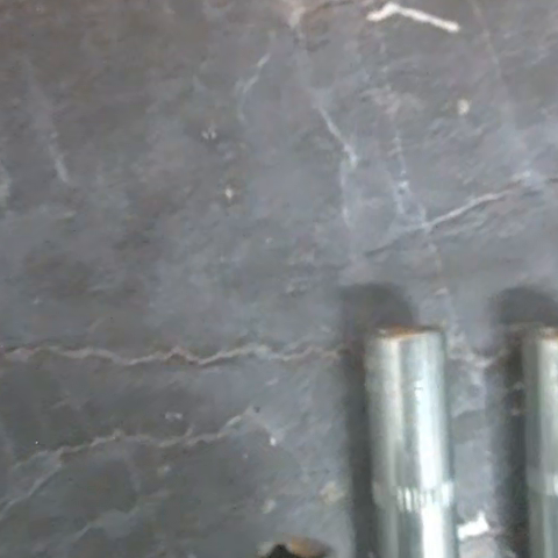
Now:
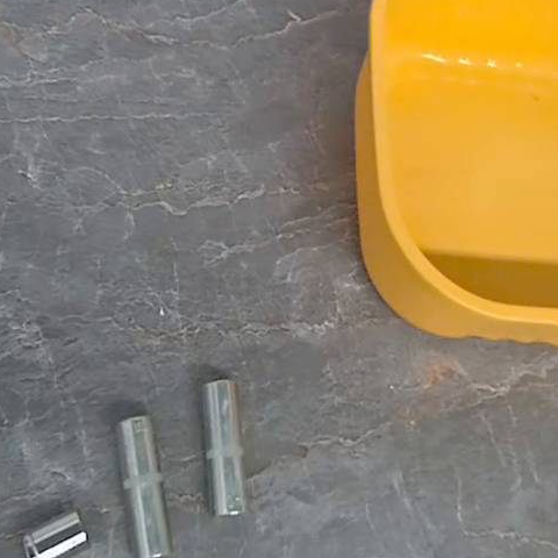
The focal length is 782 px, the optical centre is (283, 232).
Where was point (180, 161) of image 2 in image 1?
out of view
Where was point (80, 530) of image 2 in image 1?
out of view
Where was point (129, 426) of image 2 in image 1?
out of view
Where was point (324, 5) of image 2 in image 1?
out of view
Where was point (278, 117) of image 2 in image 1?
out of view
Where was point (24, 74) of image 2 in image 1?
out of view
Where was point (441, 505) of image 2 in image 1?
out of view
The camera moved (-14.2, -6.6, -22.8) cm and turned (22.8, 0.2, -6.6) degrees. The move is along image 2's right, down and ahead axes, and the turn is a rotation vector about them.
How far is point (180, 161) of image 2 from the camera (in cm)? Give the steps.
In image 1: out of view, so can't triangulate
Depth ≈ 35.3 cm
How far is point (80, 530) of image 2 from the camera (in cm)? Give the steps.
In image 1: out of view, so can't triangulate
Depth ≈ 27.9 cm
